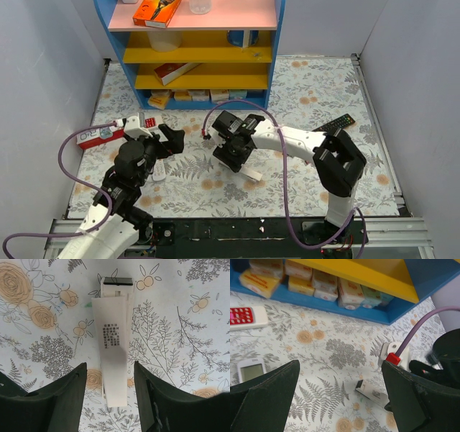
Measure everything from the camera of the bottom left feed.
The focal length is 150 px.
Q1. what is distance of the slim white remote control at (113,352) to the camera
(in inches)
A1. That's 6.1 in.

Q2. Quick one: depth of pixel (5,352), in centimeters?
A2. Roughly 19.5 cm.

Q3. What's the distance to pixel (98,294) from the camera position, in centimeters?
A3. About 15.2 cm.

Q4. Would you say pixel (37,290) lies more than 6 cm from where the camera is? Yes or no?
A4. yes

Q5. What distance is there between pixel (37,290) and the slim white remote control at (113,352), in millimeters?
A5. My estimate is 100 mm.

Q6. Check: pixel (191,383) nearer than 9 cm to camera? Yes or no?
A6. no

